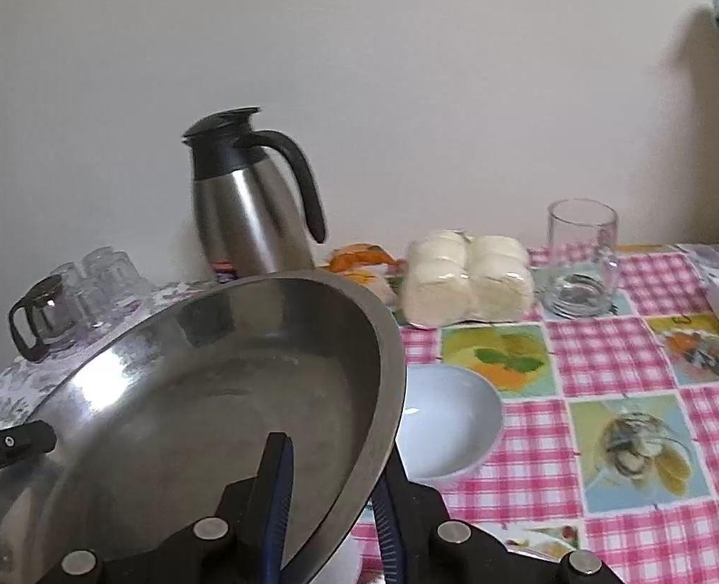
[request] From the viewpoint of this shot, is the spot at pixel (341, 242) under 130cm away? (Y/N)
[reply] Y
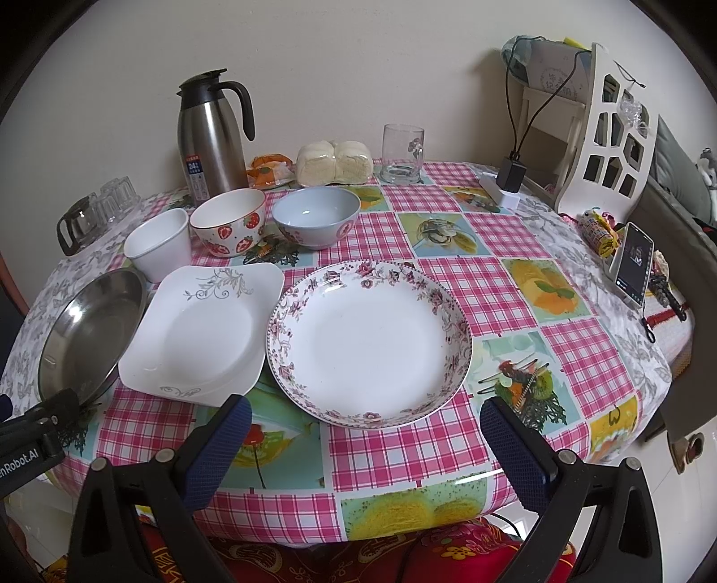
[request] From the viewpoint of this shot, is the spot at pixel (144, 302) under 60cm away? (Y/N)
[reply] Y
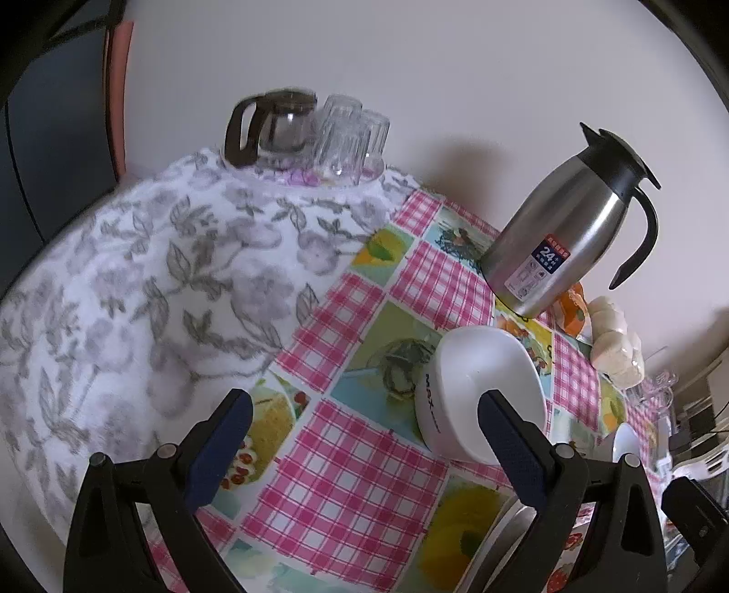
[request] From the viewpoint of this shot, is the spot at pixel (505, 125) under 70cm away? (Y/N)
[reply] Y
